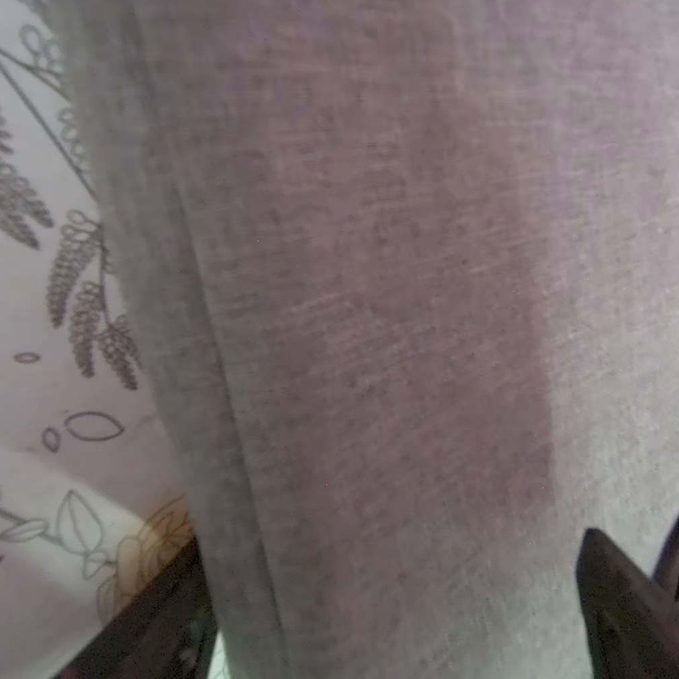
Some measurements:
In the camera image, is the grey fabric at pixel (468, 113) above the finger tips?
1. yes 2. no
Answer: 1. yes
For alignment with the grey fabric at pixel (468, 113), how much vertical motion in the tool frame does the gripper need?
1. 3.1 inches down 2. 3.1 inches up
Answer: 2. 3.1 inches up
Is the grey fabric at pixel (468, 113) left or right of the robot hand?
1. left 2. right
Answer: 2. right
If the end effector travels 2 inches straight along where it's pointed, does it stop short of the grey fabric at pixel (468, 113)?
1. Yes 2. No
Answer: 2. No
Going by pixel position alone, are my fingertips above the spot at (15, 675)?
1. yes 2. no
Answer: 1. yes
